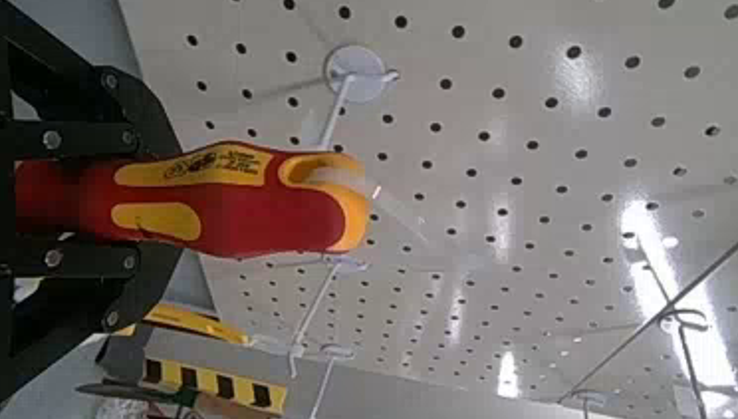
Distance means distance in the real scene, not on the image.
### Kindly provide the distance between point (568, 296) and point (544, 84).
198 mm

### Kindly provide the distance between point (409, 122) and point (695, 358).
348 mm

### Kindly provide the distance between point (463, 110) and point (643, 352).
310 mm

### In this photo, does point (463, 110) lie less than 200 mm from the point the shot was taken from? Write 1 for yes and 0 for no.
0

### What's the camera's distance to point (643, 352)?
388 mm

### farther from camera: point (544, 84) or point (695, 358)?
Point (695, 358)

